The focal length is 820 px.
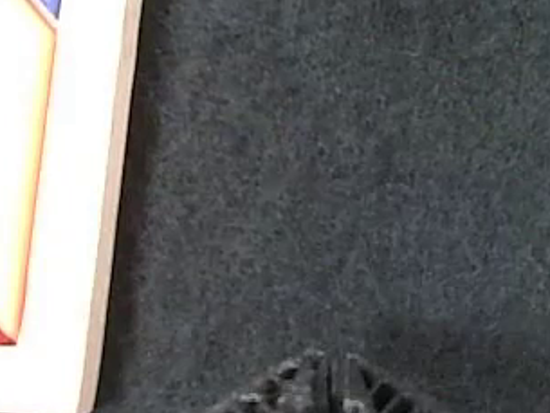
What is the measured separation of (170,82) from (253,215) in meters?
0.027

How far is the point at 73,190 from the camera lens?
13.6cm

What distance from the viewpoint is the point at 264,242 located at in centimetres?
13.8

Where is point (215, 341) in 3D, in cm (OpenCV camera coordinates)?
(-1.0, 2.2, 13.6)

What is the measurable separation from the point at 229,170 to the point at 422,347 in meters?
0.044

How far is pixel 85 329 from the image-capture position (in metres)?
0.133

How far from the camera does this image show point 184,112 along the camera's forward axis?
14.2cm

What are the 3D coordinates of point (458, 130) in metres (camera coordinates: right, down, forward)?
(0.031, -0.013, 0.138)

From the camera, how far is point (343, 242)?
13.7cm

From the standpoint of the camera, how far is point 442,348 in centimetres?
13.3

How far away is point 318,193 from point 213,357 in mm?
32

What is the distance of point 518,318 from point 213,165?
2.26 inches

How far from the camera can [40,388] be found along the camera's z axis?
13.2 centimetres

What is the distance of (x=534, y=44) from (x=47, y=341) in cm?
9.4

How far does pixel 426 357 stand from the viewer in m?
0.133

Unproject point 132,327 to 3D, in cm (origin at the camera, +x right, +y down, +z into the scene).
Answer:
(-2.3, 2.0, 13.8)

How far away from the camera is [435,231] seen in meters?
0.136

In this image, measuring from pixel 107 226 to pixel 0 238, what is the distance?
16mm
